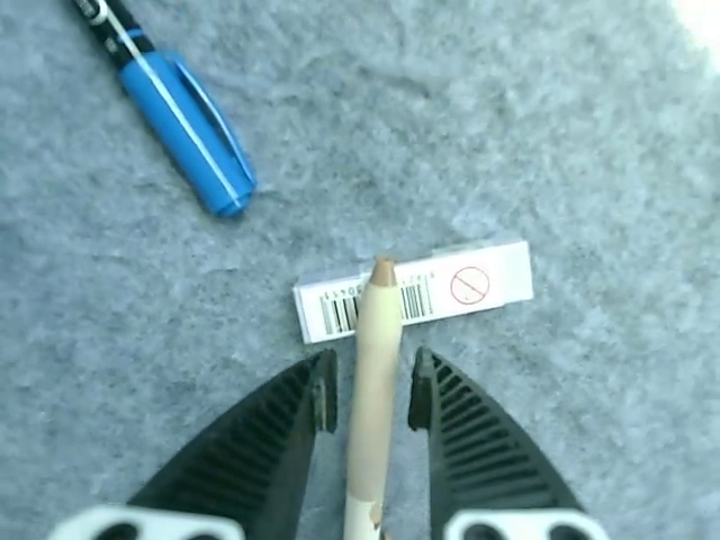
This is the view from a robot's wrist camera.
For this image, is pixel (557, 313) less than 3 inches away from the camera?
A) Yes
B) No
B
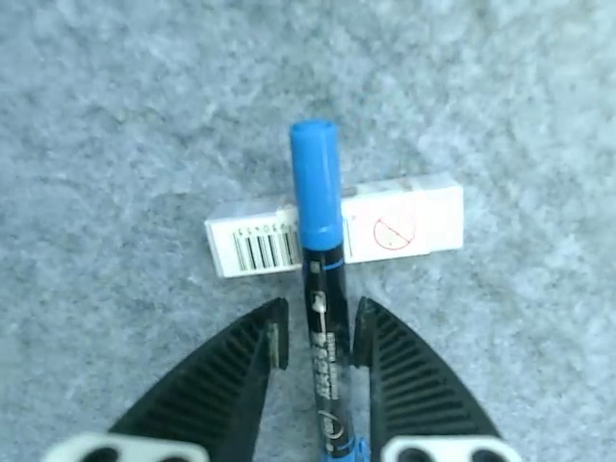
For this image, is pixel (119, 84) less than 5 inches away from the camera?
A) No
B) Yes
B
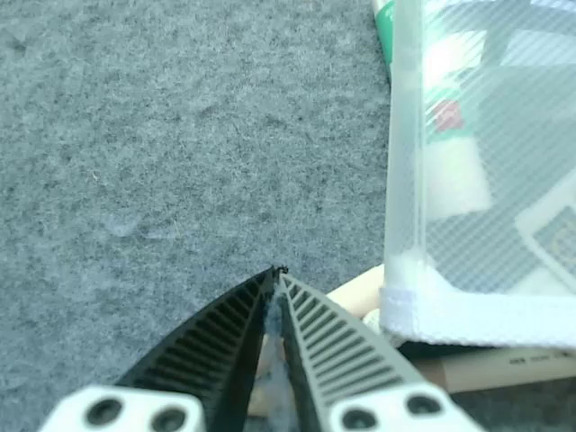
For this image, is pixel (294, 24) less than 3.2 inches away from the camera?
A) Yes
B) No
B
